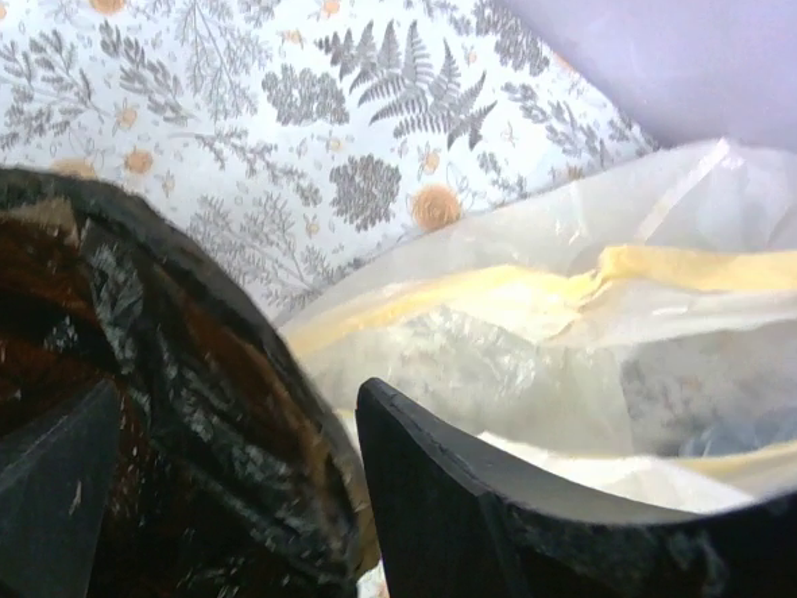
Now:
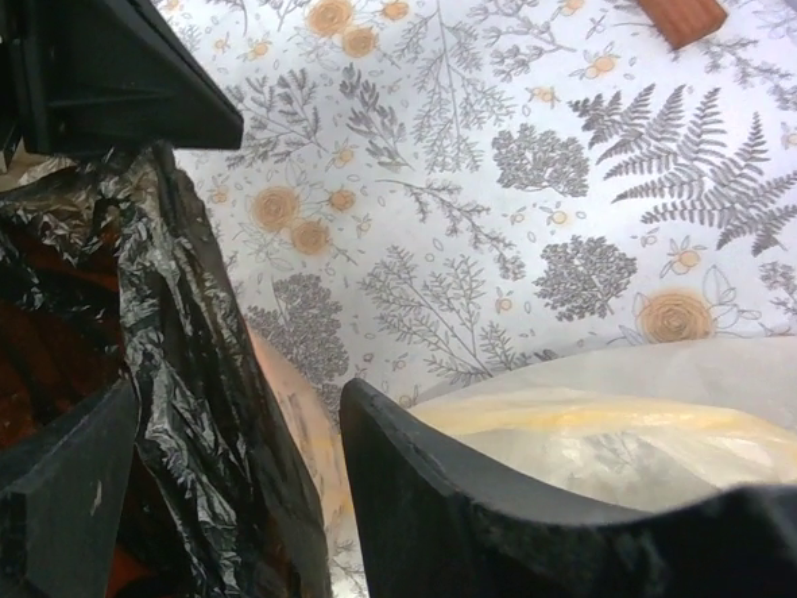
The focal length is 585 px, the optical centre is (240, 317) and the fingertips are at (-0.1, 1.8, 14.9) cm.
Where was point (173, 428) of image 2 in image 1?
[197, 411]
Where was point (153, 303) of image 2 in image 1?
[134, 289]
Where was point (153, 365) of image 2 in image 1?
[151, 354]
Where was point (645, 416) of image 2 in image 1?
[453, 288]
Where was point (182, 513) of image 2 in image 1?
[224, 481]
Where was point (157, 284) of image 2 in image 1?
[133, 270]
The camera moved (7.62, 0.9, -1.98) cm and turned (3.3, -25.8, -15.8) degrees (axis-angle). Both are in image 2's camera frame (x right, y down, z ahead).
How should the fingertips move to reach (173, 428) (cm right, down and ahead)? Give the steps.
Same point in image 1: (197, 411)
Lens distortion: small
With the camera's turn undone = (197, 411) rotated by (-3.3, 25.8, 15.8) degrees = (437, 475)
Shift in x = 437 - 173 = 264 px
Pixels from centre = 437 - 240 = 197 px
Depth = (focal length × move right - pixels from centre × move ahead) / shift = (585 × 7.62 - 197 × (-1.98)) / 264 = (4457.7 - (-390.06)) / 264 = 4847.76 / 264 = 18.4 cm
Right of the camera = (x - centre x) × depth / focal length = (173 - 240) × 18.4 / 585 = -2.1 cm
Down from the camera = (y - centre y) × depth / focal length = (428 - 317) × 18.4 / 585 = 3.5 cm
From the fingertips = (right, down, depth) - fingertips = (-2.1, 3.5, 18.4) - (-0.1, 1.8, 14.9) = (-2.0, 1.7, 3.5) cm
Would the fingertips close on that exact spot? no
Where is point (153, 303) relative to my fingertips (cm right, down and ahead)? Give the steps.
Same point in image 1: (134, 289)
Lens distortion: small
With the camera's turn undone = (134, 289) rotated by (-3.3, 25.8, 15.8) degrees = (406, 331)
Shift in x = 406 - 153 = 253 px
Pixels from centre = 406 - 240 = 166 px
Depth = (focal length × move right - pixels from centre × move ahead) / shift = (585 × 7.62 - 166 × (-1.98)) / 253 = (4457.7 - (-328.68)) / 253 = 4786.38 / 253 = 18.9 cm
Right of the camera = (x - centre x) × depth / focal length = (153 - 240) × 18.9 / 585 = -2.8 cm
Down from the camera = (y - centre y) × depth / focal length = (303 - 317) × 18.9 / 585 = -0.5 cm
From the fingertips = (right, down, depth) - fingertips = (-2.8, -0.5, 18.9) - (-0.1, 1.8, 14.9) = (-2.7, -2.3, 4.0) cm
Would the fingertips close on that exact spot? no
